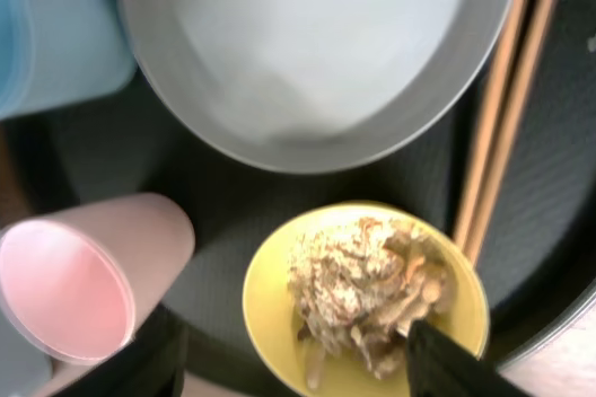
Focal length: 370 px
For the pink cup at column 87, row 264 versus the yellow bowl at column 350, row 387 in the camera frame, the vertical direction is up.
The side of the image the pink cup at column 87, row 264 must move toward to reach the yellow bowl at column 350, row 387 is the right.
